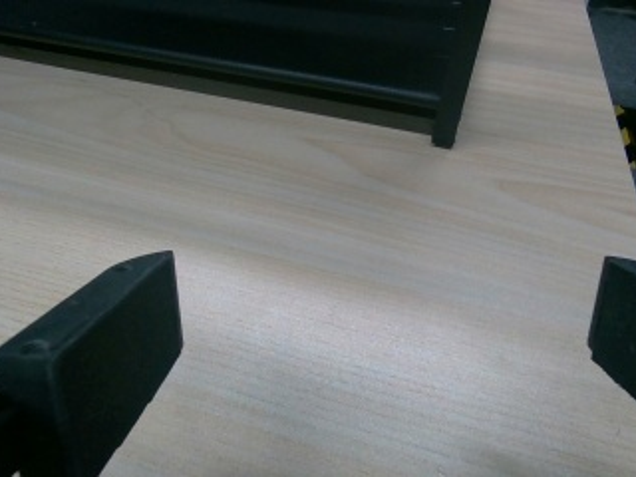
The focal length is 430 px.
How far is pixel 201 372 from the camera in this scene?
188mm

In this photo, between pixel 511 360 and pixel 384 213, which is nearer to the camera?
pixel 511 360

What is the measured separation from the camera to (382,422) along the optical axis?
0.566 ft

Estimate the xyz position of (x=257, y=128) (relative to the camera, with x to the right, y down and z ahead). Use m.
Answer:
(-0.043, -0.079, 0.312)

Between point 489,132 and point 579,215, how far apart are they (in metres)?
0.09

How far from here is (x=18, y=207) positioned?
257 mm

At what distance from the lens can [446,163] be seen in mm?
286

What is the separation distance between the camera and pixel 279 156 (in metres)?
0.29

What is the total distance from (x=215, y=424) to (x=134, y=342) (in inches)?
4.42

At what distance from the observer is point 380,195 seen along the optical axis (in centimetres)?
26.4

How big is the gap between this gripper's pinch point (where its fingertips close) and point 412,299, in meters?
0.11

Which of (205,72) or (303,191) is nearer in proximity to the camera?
(303,191)

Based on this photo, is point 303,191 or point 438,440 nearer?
point 438,440

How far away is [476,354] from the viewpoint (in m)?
0.19

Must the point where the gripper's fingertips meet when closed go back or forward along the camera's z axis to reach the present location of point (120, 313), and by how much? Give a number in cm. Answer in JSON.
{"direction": "back", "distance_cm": 4.0}

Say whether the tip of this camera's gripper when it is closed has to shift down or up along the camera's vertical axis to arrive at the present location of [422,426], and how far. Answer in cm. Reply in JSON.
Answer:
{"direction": "down", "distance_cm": 6.9}

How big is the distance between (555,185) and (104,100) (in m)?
0.33

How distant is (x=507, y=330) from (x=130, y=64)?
362mm

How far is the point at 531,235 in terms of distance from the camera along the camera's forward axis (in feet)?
0.79

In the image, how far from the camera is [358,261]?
0.752ft

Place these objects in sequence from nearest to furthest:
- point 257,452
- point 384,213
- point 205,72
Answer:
point 257,452 < point 384,213 < point 205,72

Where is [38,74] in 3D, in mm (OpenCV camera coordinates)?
(-226, -134, 364)

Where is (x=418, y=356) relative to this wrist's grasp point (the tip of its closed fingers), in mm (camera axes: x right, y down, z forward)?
(29, 47, 80)

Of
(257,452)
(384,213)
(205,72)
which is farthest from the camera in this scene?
(205,72)

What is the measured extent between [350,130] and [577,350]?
7.94 inches

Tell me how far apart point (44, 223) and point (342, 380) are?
0.19 m

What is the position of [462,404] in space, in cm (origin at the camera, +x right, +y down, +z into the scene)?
(6.0, 6.9, 17.7)
